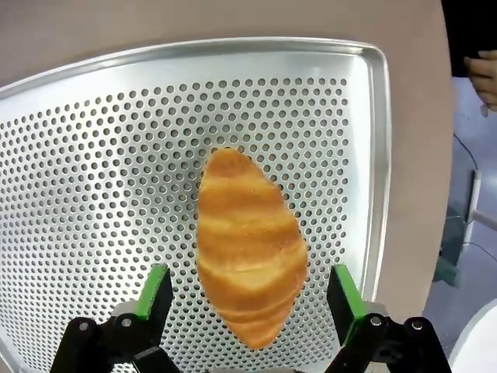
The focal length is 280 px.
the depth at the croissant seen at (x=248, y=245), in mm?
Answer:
It's roughly 147 mm from the lens.
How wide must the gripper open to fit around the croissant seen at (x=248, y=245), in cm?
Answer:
Best guess: 7 cm.
